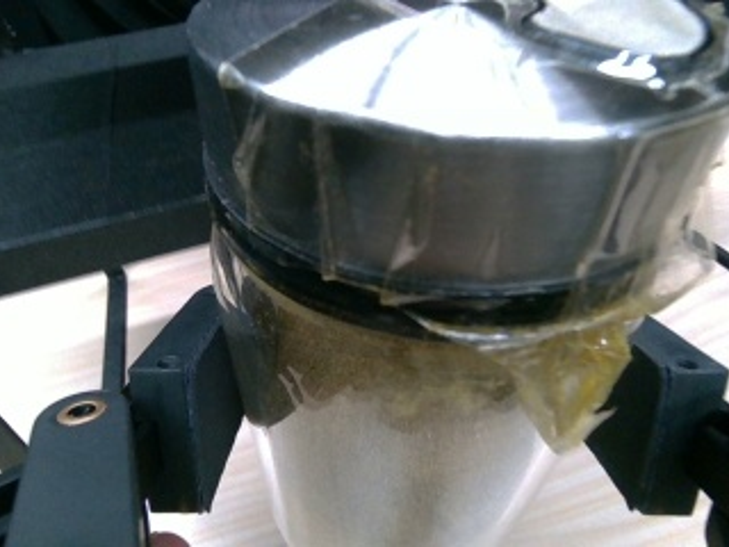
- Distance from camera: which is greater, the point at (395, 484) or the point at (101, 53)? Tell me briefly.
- The point at (101, 53) is the more distant one.
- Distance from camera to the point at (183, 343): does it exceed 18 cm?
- Nope
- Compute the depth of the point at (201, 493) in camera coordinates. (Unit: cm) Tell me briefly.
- 7.5 cm or so.
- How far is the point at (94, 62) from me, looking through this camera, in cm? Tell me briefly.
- 22.2 cm.
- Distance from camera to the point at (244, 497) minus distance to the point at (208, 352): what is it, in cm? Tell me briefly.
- Around 14.5 cm deeper.
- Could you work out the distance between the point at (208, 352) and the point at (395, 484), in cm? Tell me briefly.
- approx 3.5 cm
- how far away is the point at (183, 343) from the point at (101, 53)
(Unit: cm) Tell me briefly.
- Around 21.6 cm.
